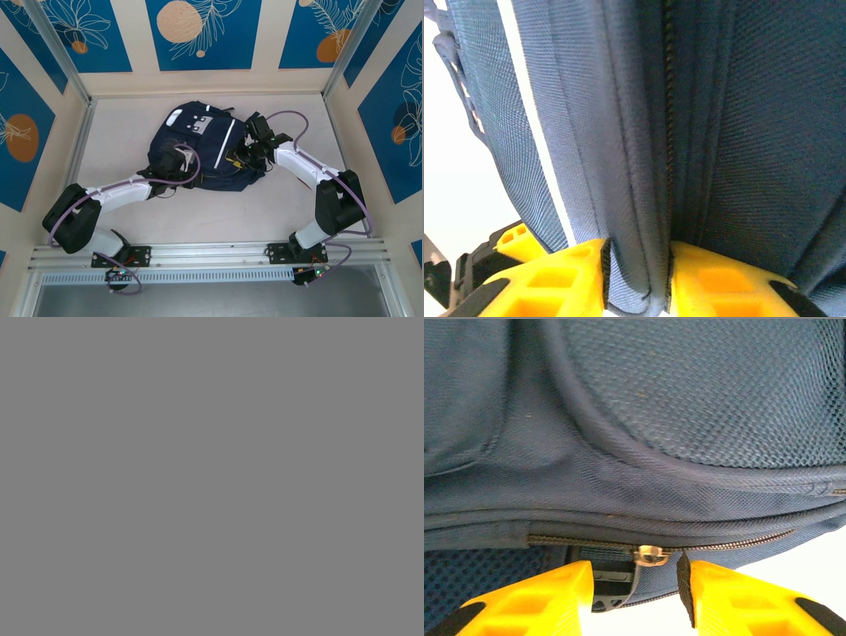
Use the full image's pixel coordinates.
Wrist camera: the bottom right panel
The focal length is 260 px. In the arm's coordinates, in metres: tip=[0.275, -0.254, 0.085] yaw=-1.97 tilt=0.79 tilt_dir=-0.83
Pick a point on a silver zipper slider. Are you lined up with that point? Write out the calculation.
Silver zipper slider: pixel (650, 554)
Spot straight below the gripper: (624, 567)
Offset right in the picture: about 0.008 m
Offset up in the picture: about 0.005 m
Picture right, in the arm's axes = (cos(yaw), sin(yaw)) = (cos(-1.97), sin(-1.97)) = (-0.389, -0.921)
Picture up, in the arm's axes = (-sin(yaw), cos(yaw)) = (0.921, -0.389)
Move = offset right * picture right + offset up * picture up = 0.008 * (-0.389, -0.921) + 0.005 * (0.921, -0.389) = (0.001, -0.009) m
Target = tip + move = (0.275, -0.254) + (0.001, -0.009) = (0.276, -0.263) m
Distance to move = sqrt(0.001^2 + (-0.009)^2) = 0.009 m
Lined up (within 0.02 m)? 0.009 < 0.02, so yes
